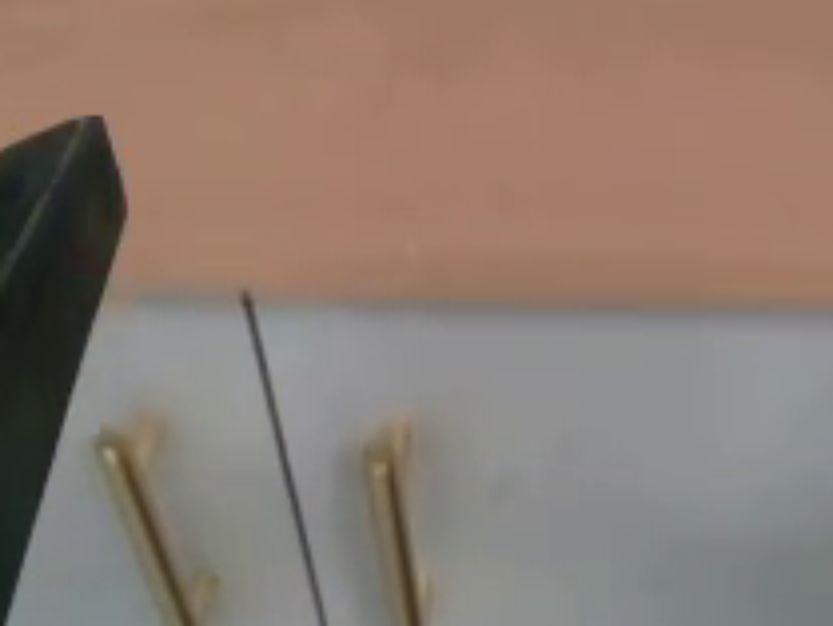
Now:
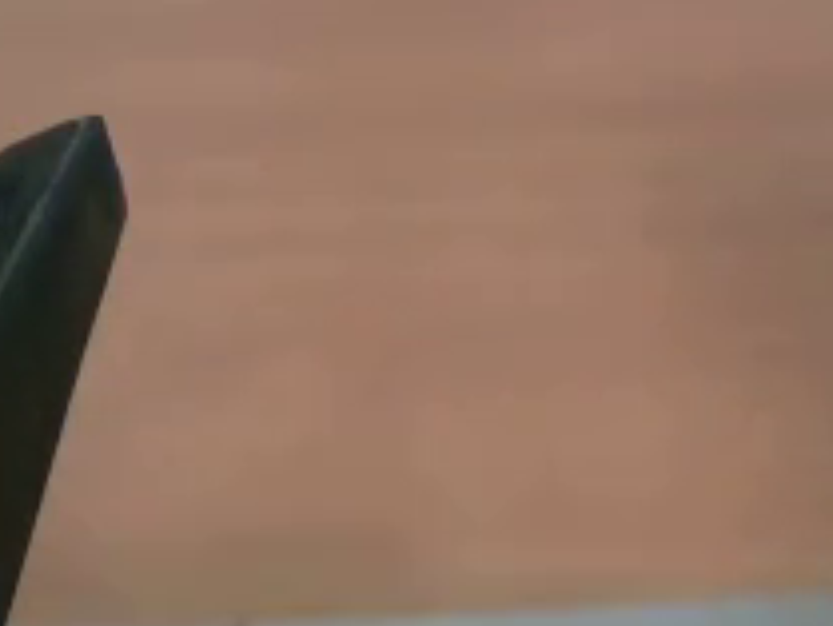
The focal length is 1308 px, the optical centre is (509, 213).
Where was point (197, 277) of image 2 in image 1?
out of view
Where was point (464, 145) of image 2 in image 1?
out of view
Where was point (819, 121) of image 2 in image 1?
out of view
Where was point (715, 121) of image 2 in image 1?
out of view
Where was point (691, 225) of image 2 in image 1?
out of view
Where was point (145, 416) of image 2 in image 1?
[163, 68]
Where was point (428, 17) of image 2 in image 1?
out of view
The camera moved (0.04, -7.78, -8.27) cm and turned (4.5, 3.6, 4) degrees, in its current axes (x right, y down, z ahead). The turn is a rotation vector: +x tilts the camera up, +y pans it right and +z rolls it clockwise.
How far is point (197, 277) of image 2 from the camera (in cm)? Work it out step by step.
In image 1: out of view, so can't triangulate
Estimated depth ≈ 53.0 cm
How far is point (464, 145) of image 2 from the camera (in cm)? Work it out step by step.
In image 1: out of view, so can't triangulate
Estimated depth ≈ 59.5 cm
